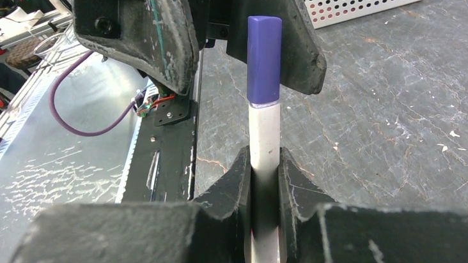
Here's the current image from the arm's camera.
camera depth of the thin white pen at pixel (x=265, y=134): 106 mm
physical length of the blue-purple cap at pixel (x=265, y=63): 31 mm
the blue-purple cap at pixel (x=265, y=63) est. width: 12 mm
